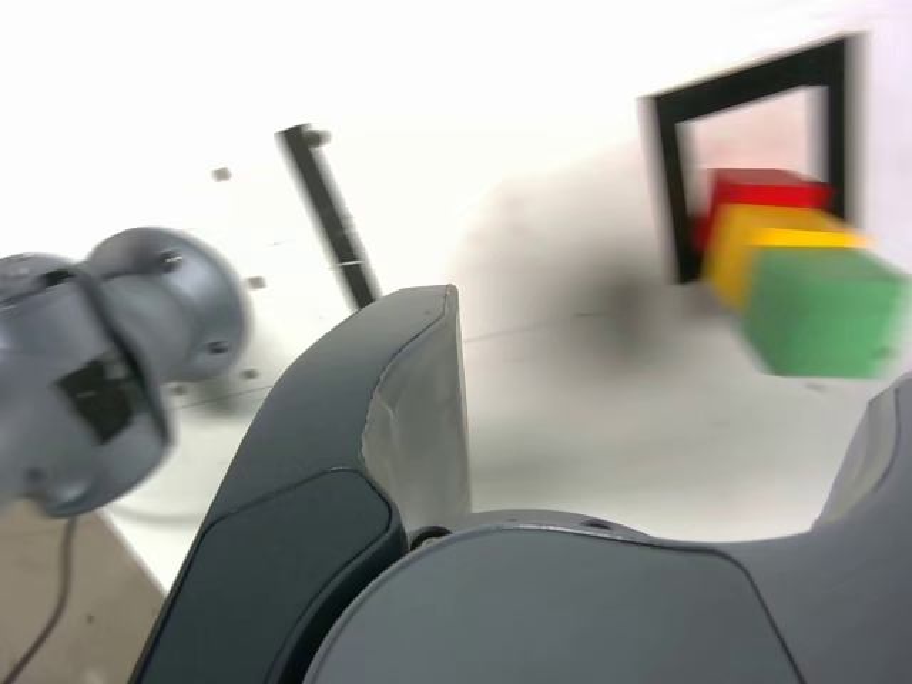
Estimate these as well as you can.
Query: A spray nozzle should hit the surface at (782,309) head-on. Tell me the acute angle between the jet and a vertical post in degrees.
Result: Approx. 89°.
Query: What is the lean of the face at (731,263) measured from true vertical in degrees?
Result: Approx. 0°.
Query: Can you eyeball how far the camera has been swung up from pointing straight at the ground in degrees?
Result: Approx. 29°.
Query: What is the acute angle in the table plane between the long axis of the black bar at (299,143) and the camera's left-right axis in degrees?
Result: Approx. 71°.
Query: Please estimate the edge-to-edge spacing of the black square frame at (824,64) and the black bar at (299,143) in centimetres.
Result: Approx. 17.0 cm.
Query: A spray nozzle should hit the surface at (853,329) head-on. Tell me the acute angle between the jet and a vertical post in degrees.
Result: Approx. 5°.
